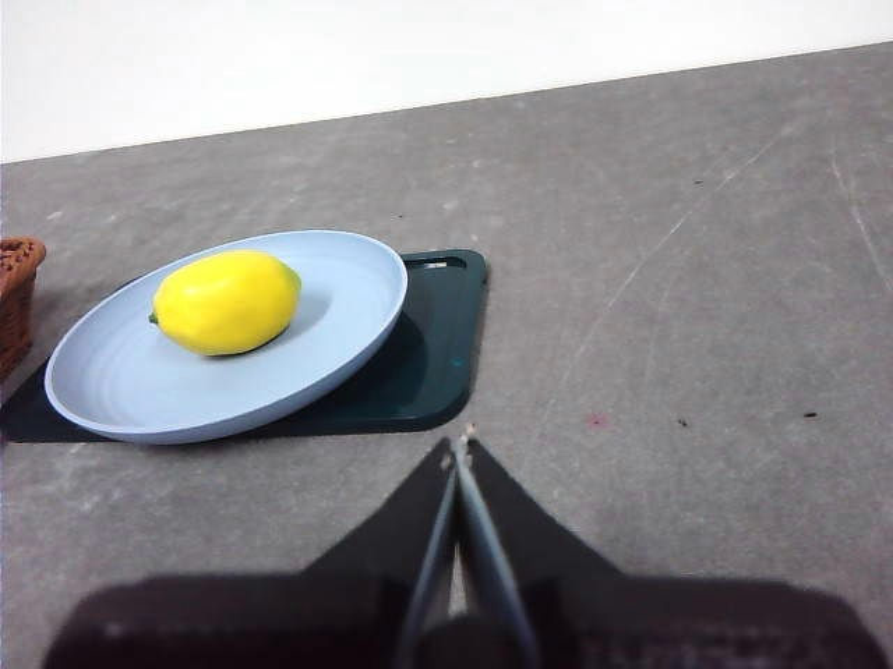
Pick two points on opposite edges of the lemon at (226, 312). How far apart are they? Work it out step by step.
Actual size ≈ 5.7 cm
Opposite edges: (226, 251), (226, 354)
Size in pixels = 354 − 251 = 103 px
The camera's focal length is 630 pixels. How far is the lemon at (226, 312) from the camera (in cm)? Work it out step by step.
Depth = focal length × actual size ÷ size in pixels = 630 × 5.7 ÷ 103 = 34.9 cm
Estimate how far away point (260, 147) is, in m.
0.691
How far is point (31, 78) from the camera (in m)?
0.737
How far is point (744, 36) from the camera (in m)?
0.653
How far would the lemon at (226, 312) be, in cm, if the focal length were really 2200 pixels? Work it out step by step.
Depth = focal length × actual size ÷ size in pixels = 2200 × 5.7 ÷ 103 = 121.7 cm
